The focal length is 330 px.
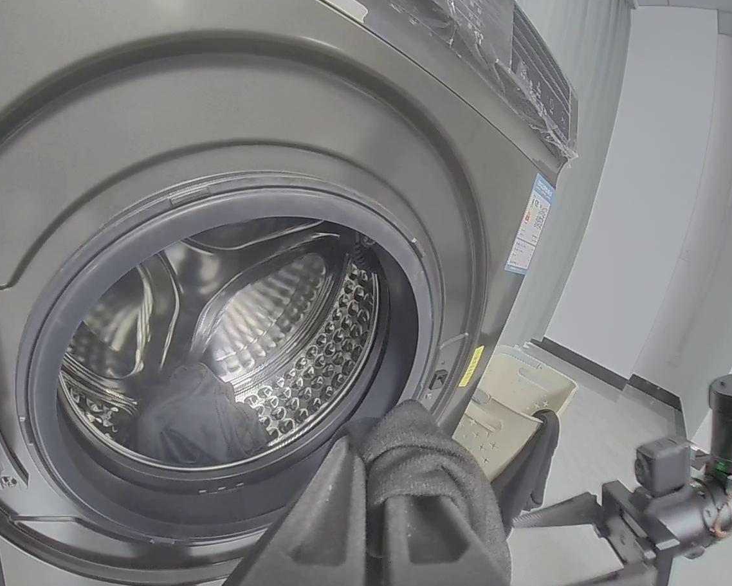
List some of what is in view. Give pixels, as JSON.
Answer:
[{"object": "cloth", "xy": [424, 468]}]

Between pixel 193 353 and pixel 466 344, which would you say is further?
pixel 193 353

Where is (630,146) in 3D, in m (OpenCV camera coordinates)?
(1.833, -0.971, 1.792)

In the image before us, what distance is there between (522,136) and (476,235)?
102 millimetres

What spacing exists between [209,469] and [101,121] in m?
0.34

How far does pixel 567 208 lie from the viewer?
176.9 cm

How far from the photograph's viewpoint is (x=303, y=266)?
0.54 metres

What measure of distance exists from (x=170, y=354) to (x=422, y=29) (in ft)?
1.63

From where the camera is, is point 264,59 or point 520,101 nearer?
point 264,59

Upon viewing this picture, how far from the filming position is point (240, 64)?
129mm

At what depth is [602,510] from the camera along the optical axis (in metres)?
0.22

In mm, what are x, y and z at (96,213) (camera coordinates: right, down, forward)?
(-120, -33, 121)

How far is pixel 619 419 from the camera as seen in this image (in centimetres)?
148.6

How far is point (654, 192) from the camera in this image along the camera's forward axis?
1.73 metres

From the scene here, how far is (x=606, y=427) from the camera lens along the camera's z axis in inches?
53.40

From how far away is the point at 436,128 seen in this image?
0.678 feet

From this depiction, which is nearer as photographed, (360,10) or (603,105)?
(360,10)
